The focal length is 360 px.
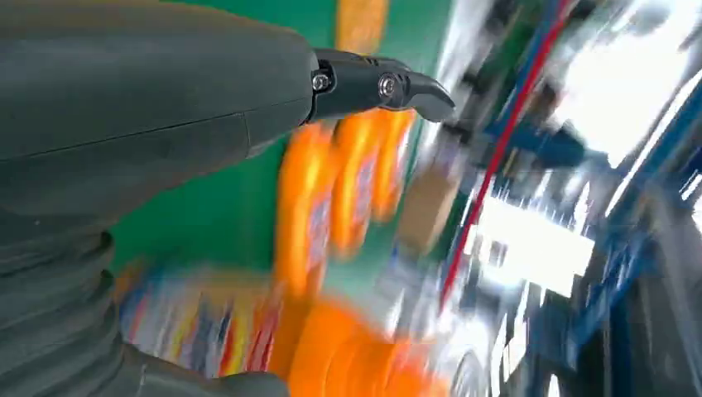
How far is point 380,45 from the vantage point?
0.561 m

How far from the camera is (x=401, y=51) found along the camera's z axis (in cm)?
63.5
